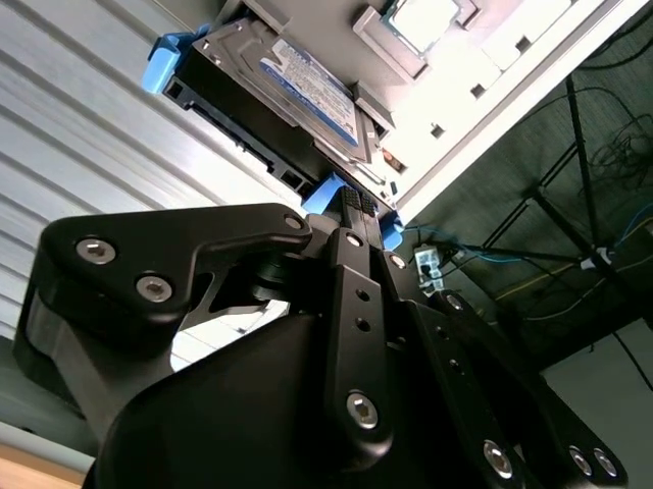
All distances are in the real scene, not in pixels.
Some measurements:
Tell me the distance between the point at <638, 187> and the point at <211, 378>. ~154.2 cm.
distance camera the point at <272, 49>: ~20.6 cm.
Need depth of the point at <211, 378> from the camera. ~6.7 cm.
